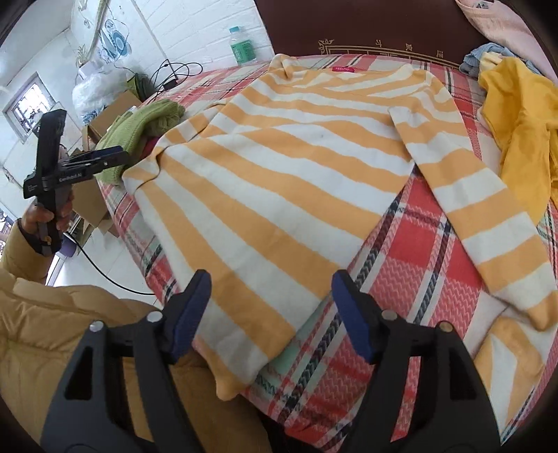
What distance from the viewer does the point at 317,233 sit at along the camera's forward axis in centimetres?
15.7

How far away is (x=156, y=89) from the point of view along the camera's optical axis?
40.28 inches

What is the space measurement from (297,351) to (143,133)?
0.448 meters

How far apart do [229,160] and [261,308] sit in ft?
0.562

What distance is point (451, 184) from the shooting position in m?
0.131

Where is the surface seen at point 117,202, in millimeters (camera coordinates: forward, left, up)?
(328, 289, 33)

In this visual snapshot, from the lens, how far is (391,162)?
172 mm

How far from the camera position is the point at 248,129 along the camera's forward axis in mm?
276

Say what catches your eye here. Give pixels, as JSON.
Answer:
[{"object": "mustard garment", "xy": [523, 132]}]

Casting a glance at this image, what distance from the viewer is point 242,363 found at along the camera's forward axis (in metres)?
0.113

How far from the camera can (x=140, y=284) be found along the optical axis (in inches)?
41.58

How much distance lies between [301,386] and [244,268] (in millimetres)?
94

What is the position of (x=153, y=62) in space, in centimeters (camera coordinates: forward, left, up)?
(82.6, 65.9, 88.2)

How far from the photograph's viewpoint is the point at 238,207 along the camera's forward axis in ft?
0.632

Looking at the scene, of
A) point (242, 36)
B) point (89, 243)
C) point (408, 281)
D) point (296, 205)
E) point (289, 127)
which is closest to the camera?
point (408, 281)

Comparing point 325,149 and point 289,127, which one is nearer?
point 325,149

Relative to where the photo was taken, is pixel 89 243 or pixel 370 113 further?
pixel 89 243

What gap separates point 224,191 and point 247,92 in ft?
0.674
